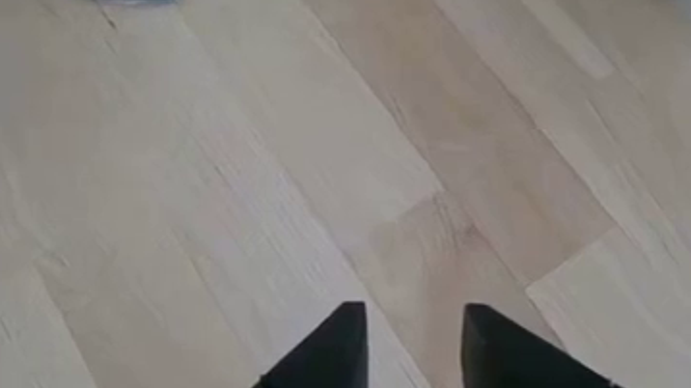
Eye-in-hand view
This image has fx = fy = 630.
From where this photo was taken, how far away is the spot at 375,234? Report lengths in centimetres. Close to 22.9 centimetres.
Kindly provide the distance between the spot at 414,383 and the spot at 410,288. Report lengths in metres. approx 0.033 metres
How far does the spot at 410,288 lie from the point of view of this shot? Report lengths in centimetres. It's about 22.2 centimetres away.
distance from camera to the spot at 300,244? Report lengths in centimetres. The spot at 300,244 sits about 22.7 centimetres away.
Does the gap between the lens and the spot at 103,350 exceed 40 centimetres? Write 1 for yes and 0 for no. 0
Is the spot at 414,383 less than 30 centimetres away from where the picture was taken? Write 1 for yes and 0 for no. 1
